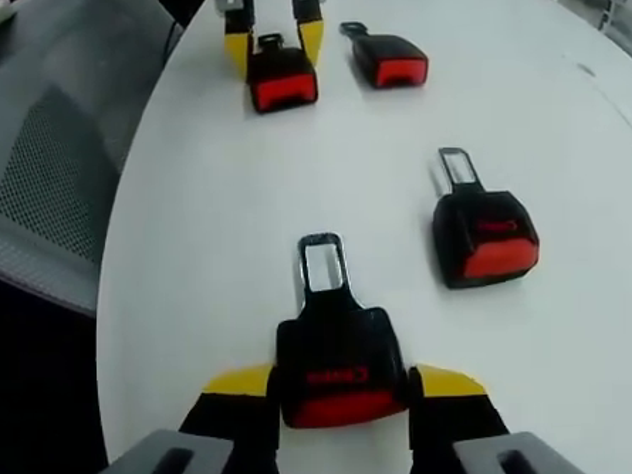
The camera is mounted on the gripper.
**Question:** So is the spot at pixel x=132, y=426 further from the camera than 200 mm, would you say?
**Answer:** nope

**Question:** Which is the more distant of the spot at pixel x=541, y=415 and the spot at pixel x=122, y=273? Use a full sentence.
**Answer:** Of the spot at pixel x=541, y=415 and the spot at pixel x=122, y=273, the one with the larger depth is the spot at pixel x=122, y=273.

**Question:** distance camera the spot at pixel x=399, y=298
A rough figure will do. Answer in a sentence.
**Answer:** The distance from the camera to the spot at pixel x=399, y=298 comes out to 148 mm.

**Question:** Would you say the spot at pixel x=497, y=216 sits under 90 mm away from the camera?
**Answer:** nope

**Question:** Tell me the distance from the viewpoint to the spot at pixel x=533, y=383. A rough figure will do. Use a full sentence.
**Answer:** The z-distance from the camera to the spot at pixel x=533, y=383 is 116 mm.

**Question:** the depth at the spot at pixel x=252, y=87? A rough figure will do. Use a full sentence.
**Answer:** Along the camera's viewing axis, the spot at pixel x=252, y=87 is 207 mm out.

